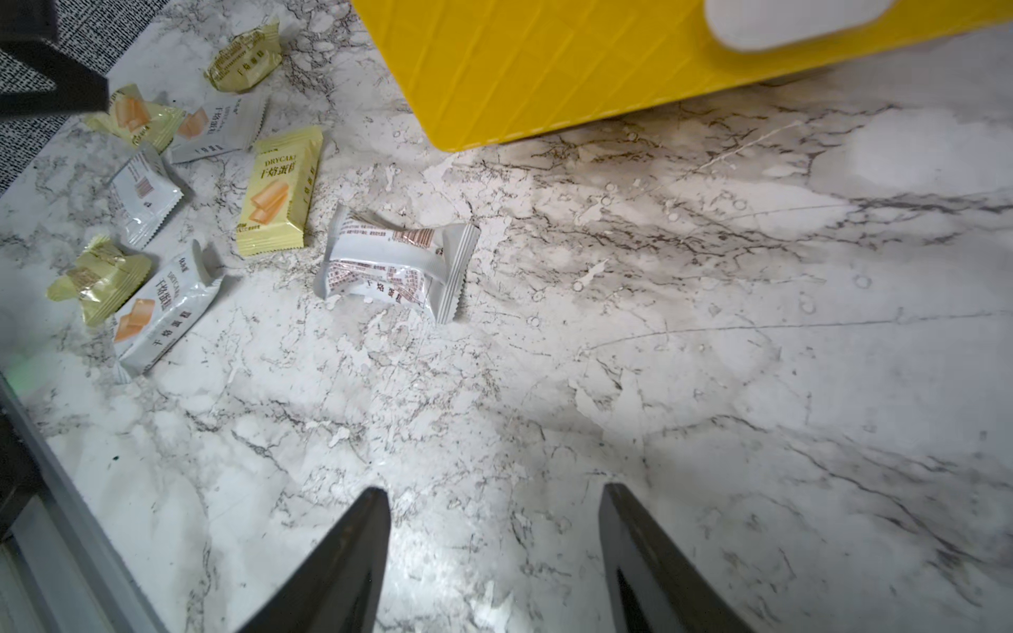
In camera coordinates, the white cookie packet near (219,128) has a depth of 293 mm.
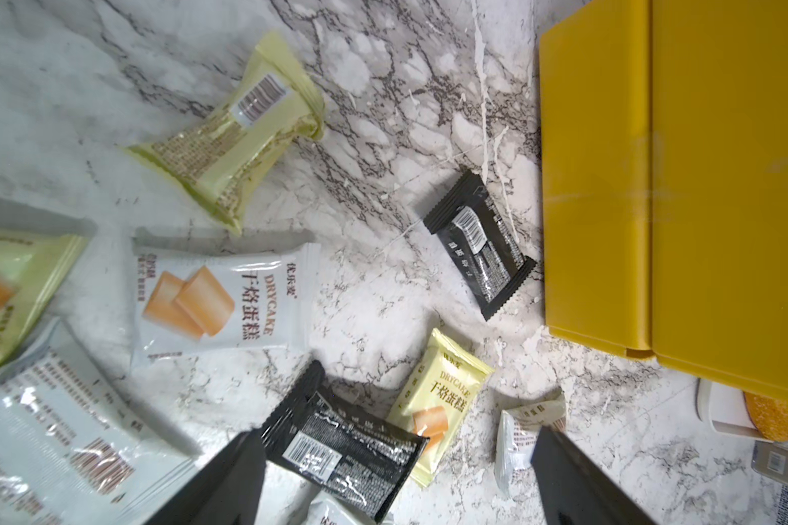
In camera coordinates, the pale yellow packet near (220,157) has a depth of 141 mm.
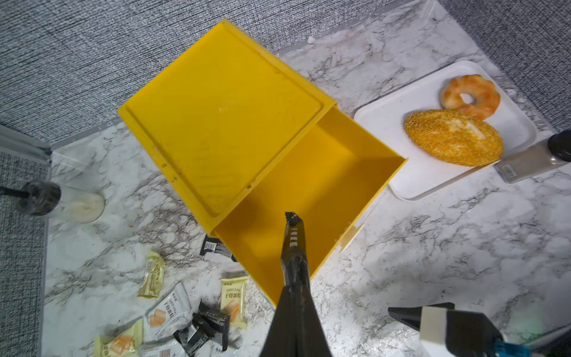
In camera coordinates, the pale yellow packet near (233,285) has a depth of 372 mm.
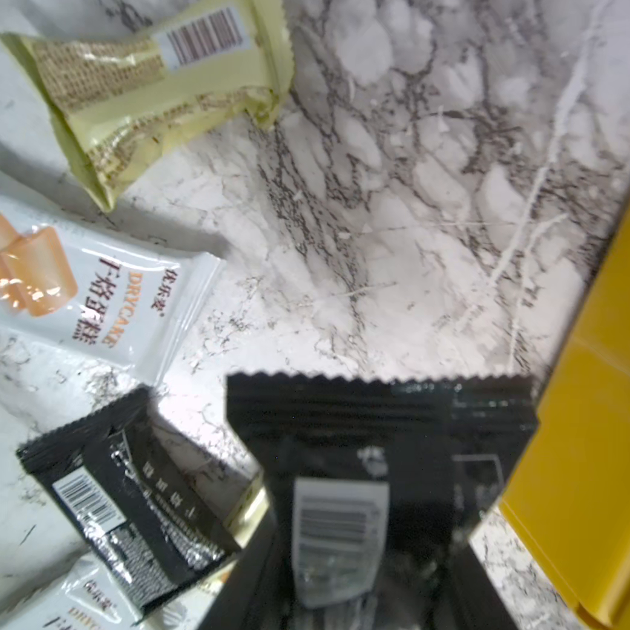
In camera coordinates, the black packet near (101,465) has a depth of 154 mm.
